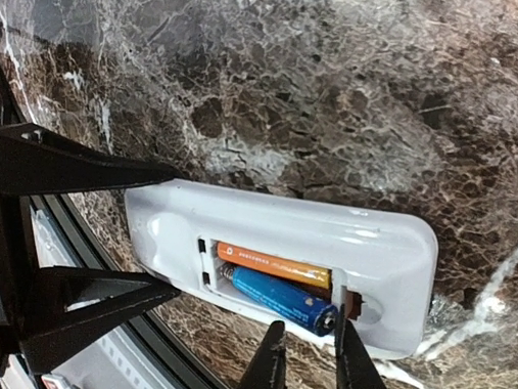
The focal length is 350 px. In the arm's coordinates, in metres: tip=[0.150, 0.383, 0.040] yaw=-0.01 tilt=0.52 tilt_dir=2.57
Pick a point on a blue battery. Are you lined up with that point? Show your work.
Blue battery: pixel (290, 301)
Spot straight below the gripper: (314, 329)
Offset right in the picture ≈ -0.010 m
Offset up in the picture ≈ 0.006 m
Picture right, in the arm's axes = (cos(yaw), sin(yaw)) = (cos(-0.01), sin(-0.01)) = (1.000, -0.010)
Picture up, in the arm's axes = (-sin(yaw), cos(yaw)) = (0.010, 1.000)
Move = offset right * picture right + offset up * picture up = -0.010 * (1.000, -0.010) + 0.006 * (0.010, 1.000) = (-0.010, 0.006) m
New position = tip + move = (0.150, 0.383) + (-0.010, 0.006) = (0.140, 0.389) m
Length of the move = sqrt((-0.010)^2 + 0.006^2) = 0.012 m
Lined up (within 0.02 m)? 0.012 < 0.02, so yes
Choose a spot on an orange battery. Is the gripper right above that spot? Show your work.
Orange battery: pixel (285, 268)
Spot straight below the gripper: (314, 329)
Offset right in the picture ≈ -0.013 m
Offset up in the picture ≈ 0.015 m
Picture right, in the arm's axes = (cos(yaw), sin(yaw)) = (cos(-0.01), sin(-0.01)) = (1.000, -0.010)
Picture up, in the arm's axes = (-sin(yaw), cos(yaw)) = (0.010, 1.000)
Move = offset right * picture right + offset up * picture up = -0.013 * (1.000, -0.010) + 0.015 * (0.010, 1.000) = (-0.013, 0.015) m
New position = tip + move = (0.150, 0.383) + (-0.013, 0.015) = (0.137, 0.398) m
Length of the move = sqrt((-0.013)^2 + 0.015^2) = 0.01985 m
Lined up (within 0.02 m)? 0.01985 < 0.02, so yes
